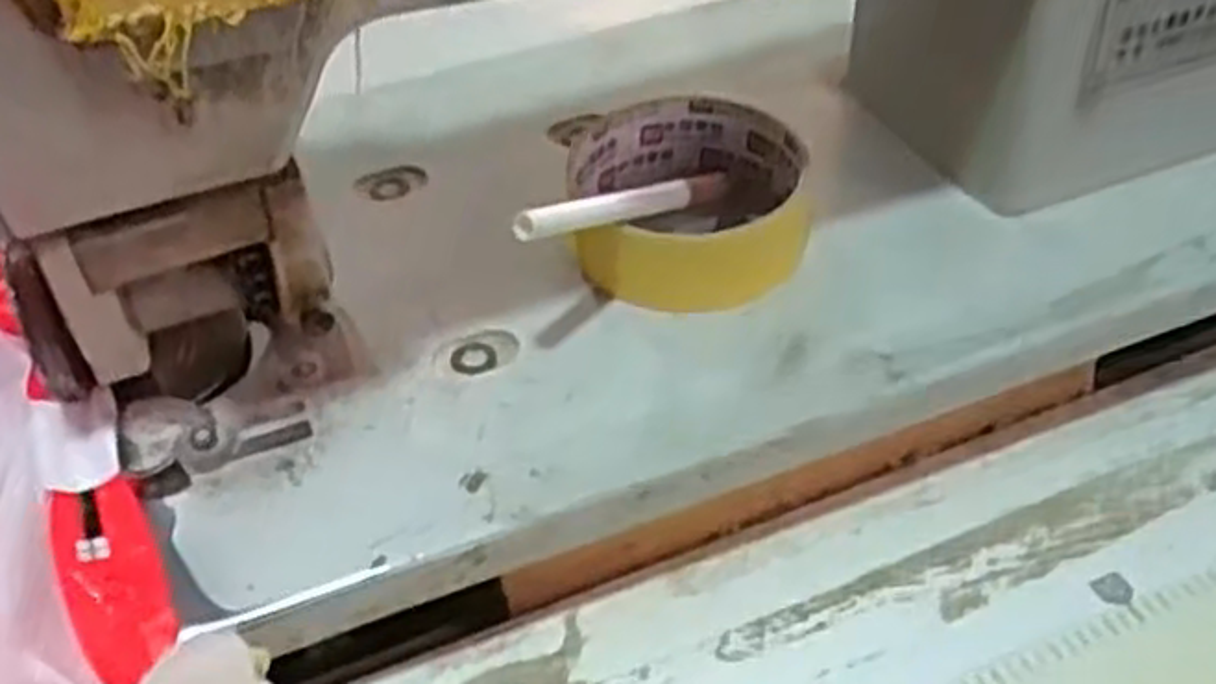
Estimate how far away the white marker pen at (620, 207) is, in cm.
38.8
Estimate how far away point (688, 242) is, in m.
0.411
